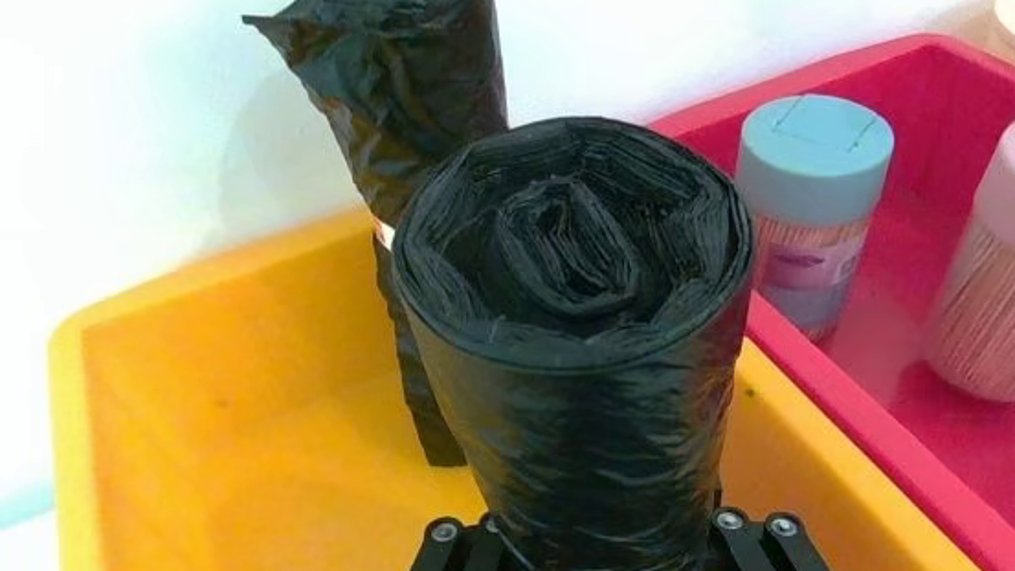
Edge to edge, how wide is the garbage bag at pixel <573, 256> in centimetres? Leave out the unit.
4.4
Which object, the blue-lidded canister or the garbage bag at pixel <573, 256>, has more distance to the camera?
blue-lidded canister
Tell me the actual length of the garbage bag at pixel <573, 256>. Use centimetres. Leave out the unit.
8.0
